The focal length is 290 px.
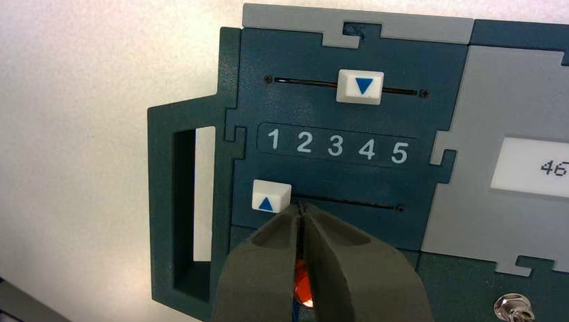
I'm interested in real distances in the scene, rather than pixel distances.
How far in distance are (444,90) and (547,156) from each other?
5.6cm

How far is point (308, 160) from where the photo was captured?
0.472 feet

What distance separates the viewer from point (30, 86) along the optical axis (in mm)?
246

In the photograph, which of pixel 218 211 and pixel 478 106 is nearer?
pixel 478 106

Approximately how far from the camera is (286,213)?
0.12 meters

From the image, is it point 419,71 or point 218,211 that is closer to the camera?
point 419,71

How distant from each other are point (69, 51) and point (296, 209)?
239 mm

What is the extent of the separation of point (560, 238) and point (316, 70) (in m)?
0.14

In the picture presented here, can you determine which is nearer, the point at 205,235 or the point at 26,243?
the point at 205,235

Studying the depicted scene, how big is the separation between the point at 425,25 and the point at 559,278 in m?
0.14

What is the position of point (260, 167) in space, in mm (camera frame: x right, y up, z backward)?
(-12, -3, -147)

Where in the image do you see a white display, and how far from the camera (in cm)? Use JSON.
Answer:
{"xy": [534, 169], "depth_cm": 13.4}

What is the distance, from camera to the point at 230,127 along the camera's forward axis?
14.4cm

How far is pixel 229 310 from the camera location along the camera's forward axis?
0.227 feet

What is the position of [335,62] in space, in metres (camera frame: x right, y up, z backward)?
(0.023, 0.045, -0.131)

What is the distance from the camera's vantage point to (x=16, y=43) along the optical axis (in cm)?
23.9

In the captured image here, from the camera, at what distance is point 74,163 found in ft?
0.85

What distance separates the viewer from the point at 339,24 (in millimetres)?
128
